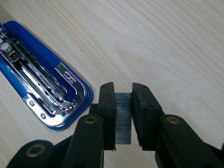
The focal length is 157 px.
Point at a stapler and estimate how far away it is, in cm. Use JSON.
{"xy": [44, 89], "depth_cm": 15.5}
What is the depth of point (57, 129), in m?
0.156
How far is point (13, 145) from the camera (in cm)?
16.2
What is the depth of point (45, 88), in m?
0.155
